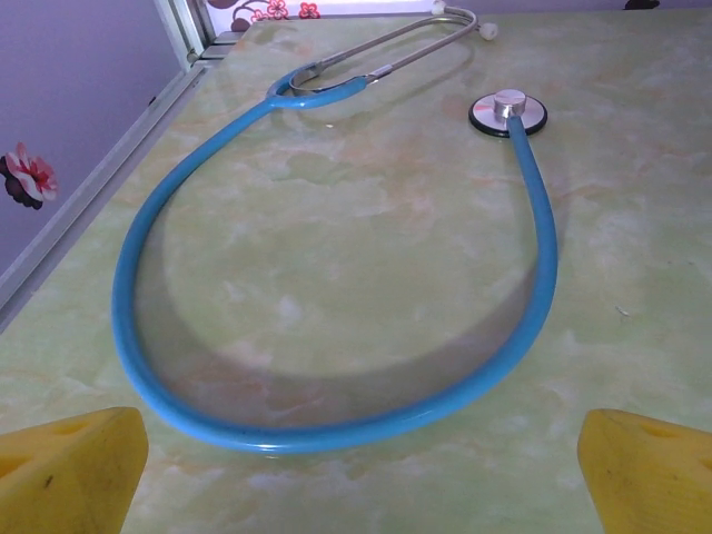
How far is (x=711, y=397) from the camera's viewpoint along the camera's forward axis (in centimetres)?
15.0

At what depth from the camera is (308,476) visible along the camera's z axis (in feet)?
0.485

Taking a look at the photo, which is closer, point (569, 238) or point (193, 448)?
point (193, 448)

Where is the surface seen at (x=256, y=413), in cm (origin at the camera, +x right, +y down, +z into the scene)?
(-3.8, 5.5, 16.4)

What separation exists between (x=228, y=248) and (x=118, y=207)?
84 millimetres

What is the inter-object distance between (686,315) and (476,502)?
112 mm

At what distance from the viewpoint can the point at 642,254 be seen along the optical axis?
0.191 m

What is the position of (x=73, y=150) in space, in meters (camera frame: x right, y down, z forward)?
(-0.217, -0.089, 0.333)

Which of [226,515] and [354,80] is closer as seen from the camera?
[226,515]

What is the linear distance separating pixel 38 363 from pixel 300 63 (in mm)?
271

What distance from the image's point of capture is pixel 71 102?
329 mm

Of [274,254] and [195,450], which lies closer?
[195,450]

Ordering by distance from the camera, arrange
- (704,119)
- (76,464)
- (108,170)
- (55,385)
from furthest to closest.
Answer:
(108,170) → (704,119) → (55,385) → (76,464)

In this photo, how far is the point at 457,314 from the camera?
182 mm

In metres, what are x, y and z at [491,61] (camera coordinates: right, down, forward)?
(0.097, -0.147, 0.312)

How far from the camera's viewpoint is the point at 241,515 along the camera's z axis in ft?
0.467

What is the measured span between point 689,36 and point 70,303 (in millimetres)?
425

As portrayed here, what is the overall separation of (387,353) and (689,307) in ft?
0.399

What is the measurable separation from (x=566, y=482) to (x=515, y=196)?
0.135 metres

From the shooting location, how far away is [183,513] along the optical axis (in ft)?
0.475

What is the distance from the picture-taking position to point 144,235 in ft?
0.753

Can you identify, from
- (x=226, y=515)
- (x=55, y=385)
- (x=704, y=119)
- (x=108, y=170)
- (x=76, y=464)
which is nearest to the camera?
(x=76, y=464)

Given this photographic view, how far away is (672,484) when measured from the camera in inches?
2.74
